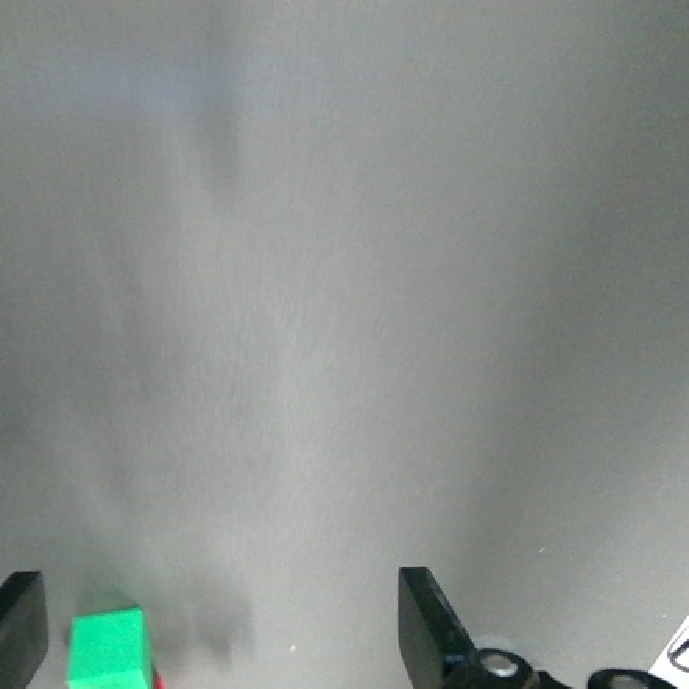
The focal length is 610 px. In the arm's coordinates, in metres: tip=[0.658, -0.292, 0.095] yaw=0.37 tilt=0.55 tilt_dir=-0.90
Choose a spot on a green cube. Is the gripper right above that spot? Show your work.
Green cube: pixel (103, 657)
Where the gripper would land: (192, 404)
Gap right in the image ≈ -0.054 m
Gap up in the image ≈ -0.125 m
Image right, in the arm's axes = (cos(yaw), sin(yaw)) = (cos(0.37), sin(0.37)) = (0.932, 0.362)
Image up, in the arm's axes = (-sin(yaw), cos(yaw)) = (-0.362, 0.932)
Move = gap right × image right + gap up × image up = -0.054 × (0.932, 0.362) + (-0.125) × (-0.362, 0.932) = (-0.005, -0.136) m
Goal = tip + move = (0.658, -0.292) + (-0.005, -0.136) = (0.653, -0.428) m
Length of the move = √((-0.005)² + (-0.136)²) = 0.136 m
Lined up (within 0.02 m)? 0.136 ≥ 0.02, so no
